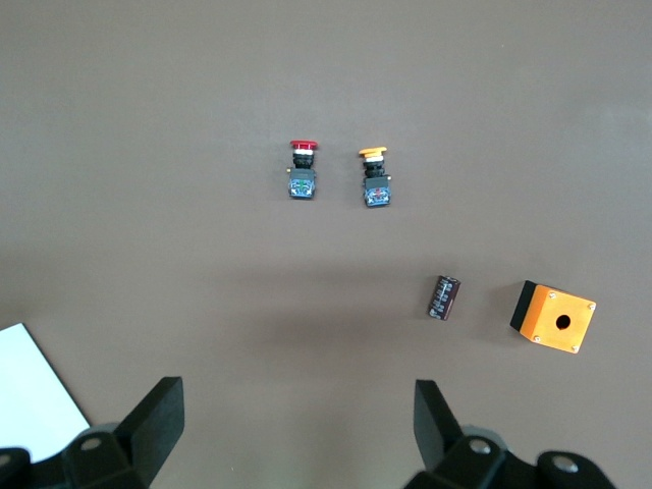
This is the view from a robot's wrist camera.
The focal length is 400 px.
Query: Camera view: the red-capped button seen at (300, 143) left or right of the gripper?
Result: The answer is left.
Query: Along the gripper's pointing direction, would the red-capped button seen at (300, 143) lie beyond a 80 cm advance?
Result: Nope.
